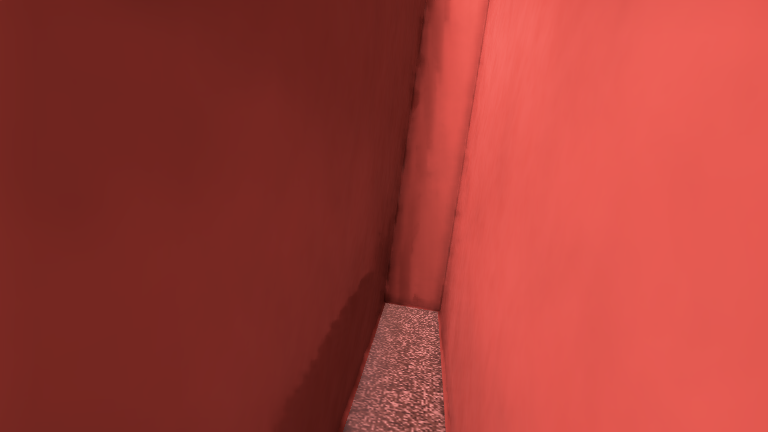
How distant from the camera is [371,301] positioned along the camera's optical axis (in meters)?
1.110

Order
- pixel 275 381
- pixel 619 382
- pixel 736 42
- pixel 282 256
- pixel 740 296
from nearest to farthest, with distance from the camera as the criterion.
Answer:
1. pixel 740 296
2. pixel 736 42
3. pixel 619 382
4. pixel 282 256
5. pixel 275 381

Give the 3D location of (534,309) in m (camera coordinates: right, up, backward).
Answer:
(0.153, -0.095, -0.409)

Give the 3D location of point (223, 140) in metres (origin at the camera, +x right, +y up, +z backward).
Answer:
(-0.080, 0.038, -0.201)

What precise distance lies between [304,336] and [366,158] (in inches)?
12.85

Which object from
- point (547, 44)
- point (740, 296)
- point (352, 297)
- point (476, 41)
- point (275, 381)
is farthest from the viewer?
point (476, 41)

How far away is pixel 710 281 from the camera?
0.568 ft

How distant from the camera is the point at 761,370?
0.142 m

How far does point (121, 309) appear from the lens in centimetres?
14.7

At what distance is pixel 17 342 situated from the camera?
0.109m

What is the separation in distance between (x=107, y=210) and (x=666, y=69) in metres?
0.286

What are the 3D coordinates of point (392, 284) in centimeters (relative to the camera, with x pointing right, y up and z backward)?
(3.4, -27.5, -161.1)

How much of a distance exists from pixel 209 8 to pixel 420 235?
4.696 ft

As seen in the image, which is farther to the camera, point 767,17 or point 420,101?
point 420,101

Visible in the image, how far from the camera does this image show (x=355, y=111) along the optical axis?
0.513m

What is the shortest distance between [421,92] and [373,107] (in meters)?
0.931

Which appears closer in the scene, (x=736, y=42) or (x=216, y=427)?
(x=736, y=42)

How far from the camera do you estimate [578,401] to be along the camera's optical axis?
0.281 meters

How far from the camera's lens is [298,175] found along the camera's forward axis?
325mm

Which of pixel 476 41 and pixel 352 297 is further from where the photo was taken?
pixel 476 41

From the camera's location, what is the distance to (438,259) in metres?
1.580

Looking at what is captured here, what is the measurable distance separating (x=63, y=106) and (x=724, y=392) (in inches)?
9.78

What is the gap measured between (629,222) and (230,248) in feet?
0.785
